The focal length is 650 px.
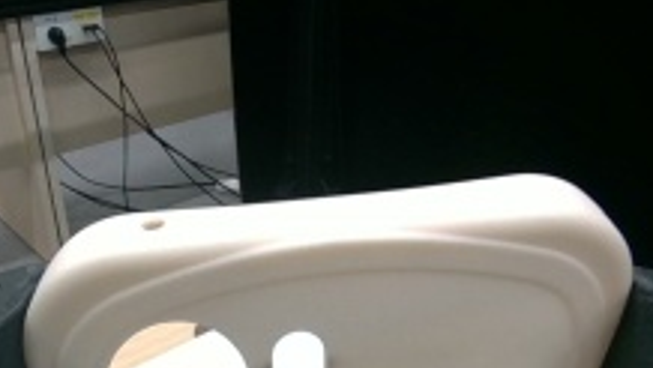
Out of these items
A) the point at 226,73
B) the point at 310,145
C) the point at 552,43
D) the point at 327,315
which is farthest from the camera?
the point at 226,73

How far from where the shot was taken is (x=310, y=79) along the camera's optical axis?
144.8 centimetres

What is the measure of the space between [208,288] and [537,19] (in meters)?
1.13

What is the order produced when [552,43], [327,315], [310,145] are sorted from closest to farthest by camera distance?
[327,315], [552,43], [310,145]

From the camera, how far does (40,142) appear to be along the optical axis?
160.9 centimetres

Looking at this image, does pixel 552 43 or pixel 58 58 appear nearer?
pixel 552 43

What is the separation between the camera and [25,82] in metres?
1.53

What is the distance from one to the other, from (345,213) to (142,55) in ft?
5.77

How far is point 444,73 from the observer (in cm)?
128.5

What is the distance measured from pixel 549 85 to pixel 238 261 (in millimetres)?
1135

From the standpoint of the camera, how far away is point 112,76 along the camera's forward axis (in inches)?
65.56

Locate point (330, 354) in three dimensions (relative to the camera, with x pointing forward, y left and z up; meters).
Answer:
(0.083, -0.001, -0.022)

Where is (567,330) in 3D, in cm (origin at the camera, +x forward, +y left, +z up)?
(9.0, -3.3, -2.0)

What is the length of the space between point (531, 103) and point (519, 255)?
1.14 m

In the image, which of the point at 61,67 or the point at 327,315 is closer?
the point at 327,315

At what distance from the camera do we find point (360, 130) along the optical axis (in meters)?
1.49

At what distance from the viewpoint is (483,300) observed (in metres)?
0.09

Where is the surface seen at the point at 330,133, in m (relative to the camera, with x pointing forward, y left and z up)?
(1.535, -0.007, 0.115)

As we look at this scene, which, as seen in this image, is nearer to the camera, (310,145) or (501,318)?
(501,318)

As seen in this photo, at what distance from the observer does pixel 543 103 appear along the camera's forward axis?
115.1 cm

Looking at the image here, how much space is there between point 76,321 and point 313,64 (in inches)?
54.84

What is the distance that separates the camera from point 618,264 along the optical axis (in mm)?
89
